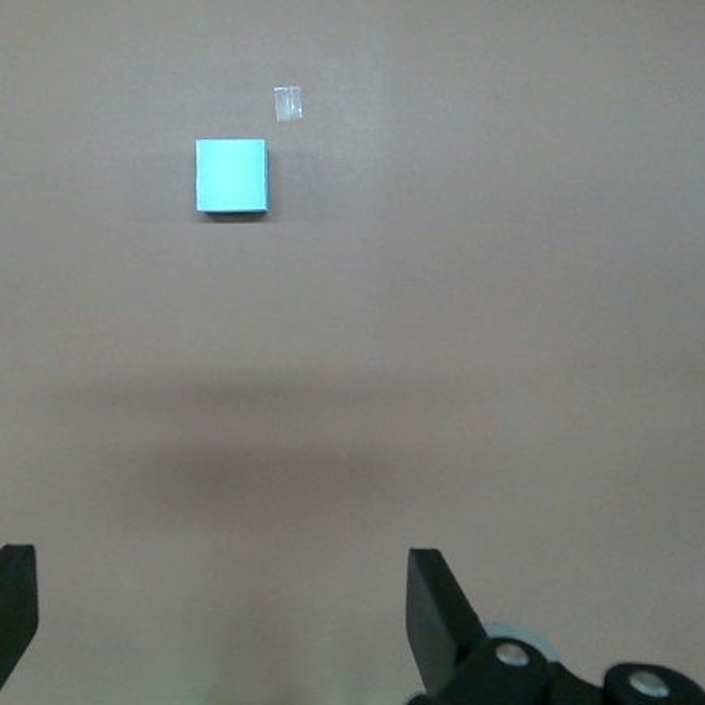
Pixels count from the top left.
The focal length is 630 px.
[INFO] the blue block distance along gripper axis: 15.6 inches.
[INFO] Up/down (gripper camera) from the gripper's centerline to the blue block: Up.
